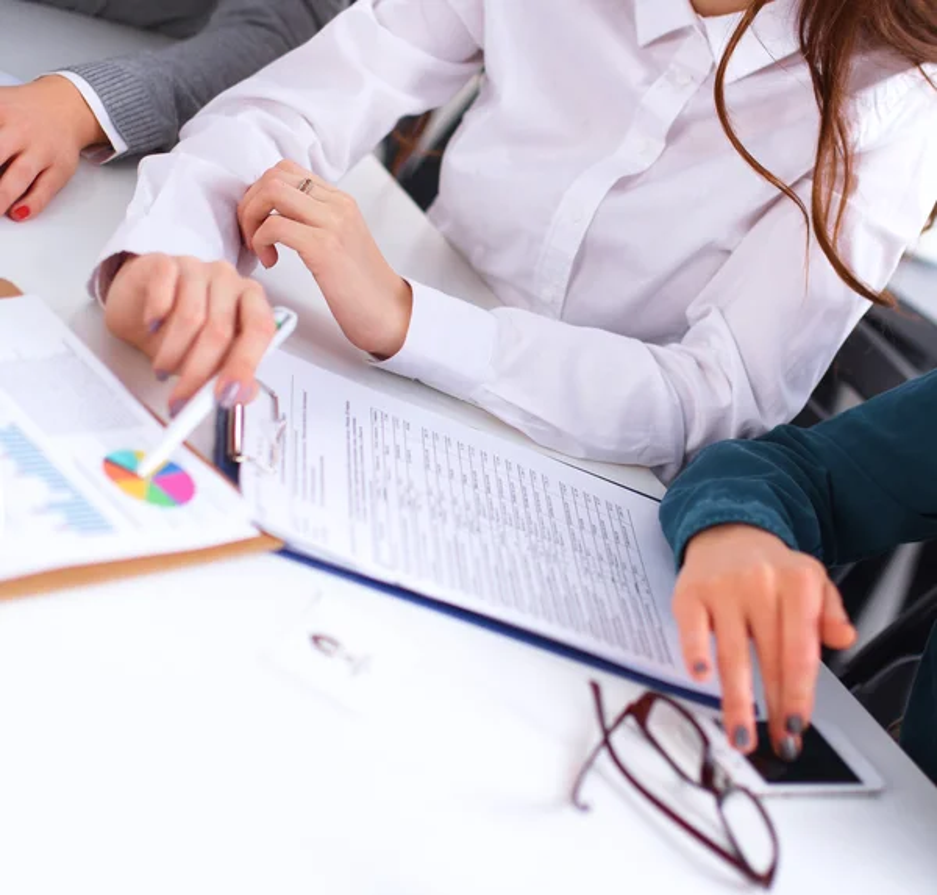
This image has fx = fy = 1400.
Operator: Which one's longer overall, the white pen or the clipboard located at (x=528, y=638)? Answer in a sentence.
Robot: In the comparison of the white pen and the clipboard located at (x=528, y=638), the larger is the clipboard.
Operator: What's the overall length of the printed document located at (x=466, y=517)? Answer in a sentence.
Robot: The physical length of the printed document located at (x=466, y=517) comes to roughly 31 cm.
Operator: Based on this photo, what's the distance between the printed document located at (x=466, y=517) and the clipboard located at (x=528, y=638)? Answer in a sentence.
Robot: Measured point to point, the printed document located at (x=466, y=517) and the clipboard located at (x=528, y=638) are 9 cm apart.
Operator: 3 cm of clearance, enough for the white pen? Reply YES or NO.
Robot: YES
